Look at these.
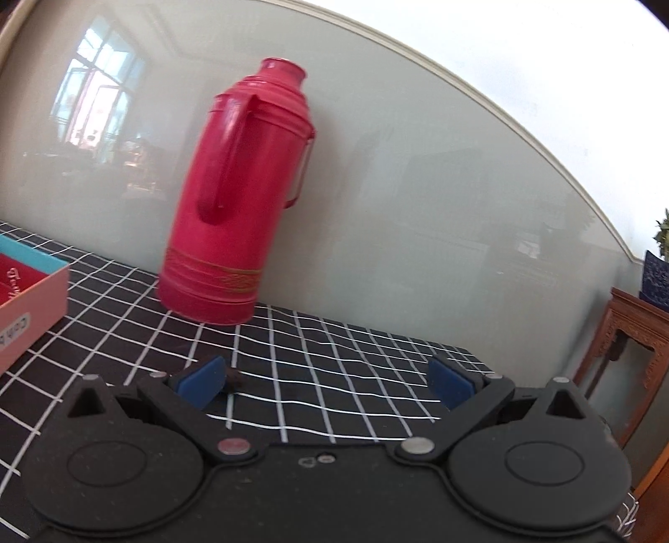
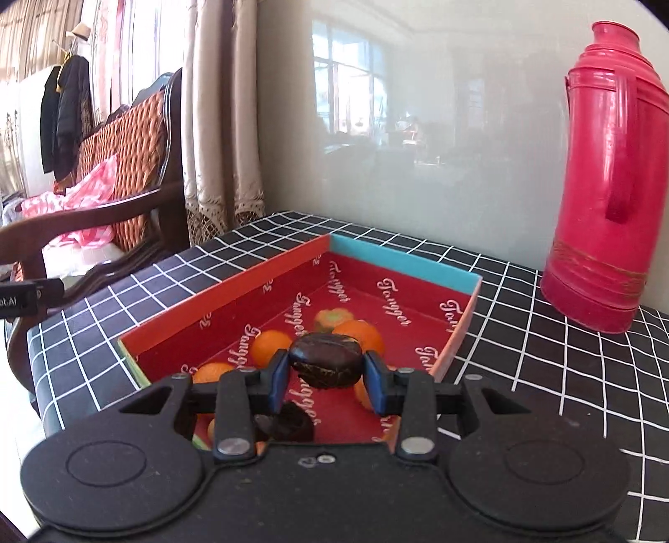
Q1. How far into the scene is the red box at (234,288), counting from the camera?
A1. around 237mm

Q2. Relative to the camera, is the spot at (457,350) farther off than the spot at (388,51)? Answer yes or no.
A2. no

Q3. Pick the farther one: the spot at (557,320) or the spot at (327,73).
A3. the spot at (327,73)

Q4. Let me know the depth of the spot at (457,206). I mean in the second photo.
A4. around 438mm

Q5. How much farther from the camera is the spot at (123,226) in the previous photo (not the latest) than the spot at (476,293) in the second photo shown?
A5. 211mm

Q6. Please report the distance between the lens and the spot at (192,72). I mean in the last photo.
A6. around 472mm

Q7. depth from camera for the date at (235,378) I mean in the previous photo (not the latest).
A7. around 270mm

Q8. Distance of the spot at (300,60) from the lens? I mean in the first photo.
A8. around 421mm

